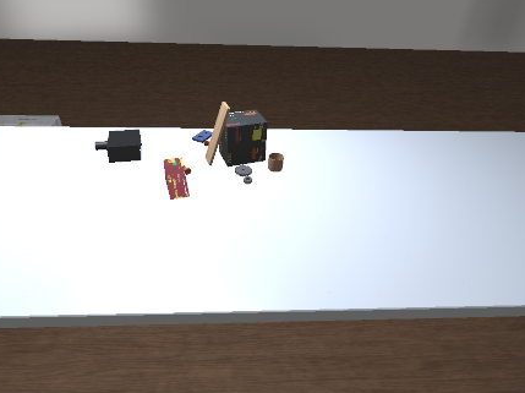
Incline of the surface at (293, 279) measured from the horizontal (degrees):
0 deg
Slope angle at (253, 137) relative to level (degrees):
90 deg
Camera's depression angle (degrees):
36 deg
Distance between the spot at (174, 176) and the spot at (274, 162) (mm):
252 mm
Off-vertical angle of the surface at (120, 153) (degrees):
1 deg
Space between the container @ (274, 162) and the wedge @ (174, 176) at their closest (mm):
216 mm
